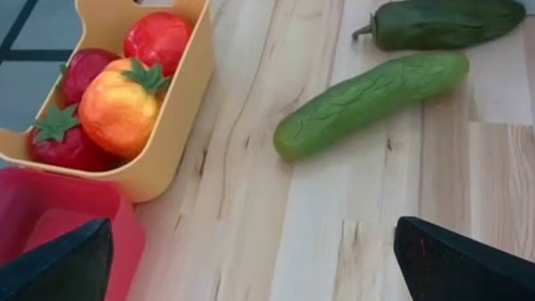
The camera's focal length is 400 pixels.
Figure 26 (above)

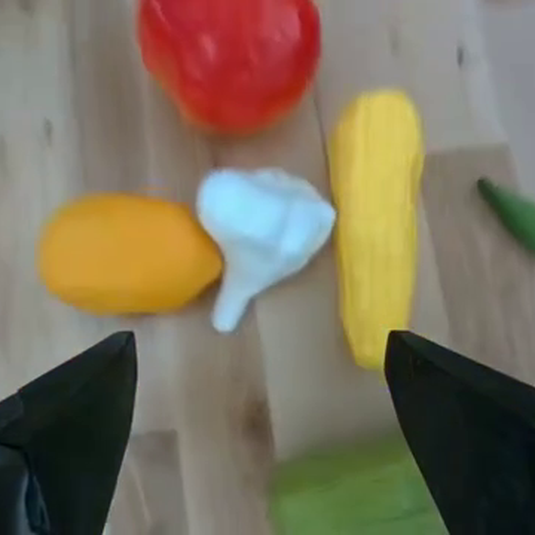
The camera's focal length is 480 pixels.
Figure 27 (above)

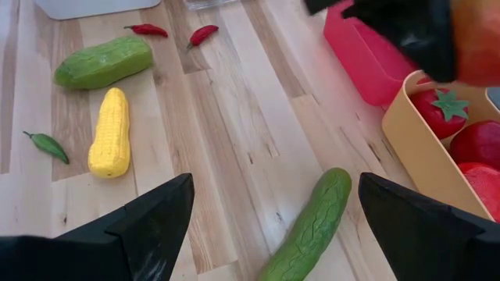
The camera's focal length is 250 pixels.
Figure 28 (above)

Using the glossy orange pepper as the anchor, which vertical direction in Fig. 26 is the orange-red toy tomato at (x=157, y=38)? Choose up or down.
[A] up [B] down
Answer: [A]
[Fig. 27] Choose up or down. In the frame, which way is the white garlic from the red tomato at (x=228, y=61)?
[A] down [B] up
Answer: [A]
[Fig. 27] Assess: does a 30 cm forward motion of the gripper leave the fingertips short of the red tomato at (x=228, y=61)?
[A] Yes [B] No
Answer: [B]
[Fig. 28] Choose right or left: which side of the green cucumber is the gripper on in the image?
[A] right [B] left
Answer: [B]
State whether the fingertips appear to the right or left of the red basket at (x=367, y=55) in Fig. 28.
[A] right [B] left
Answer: [B]
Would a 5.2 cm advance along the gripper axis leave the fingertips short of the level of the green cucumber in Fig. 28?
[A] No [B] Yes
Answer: [B]
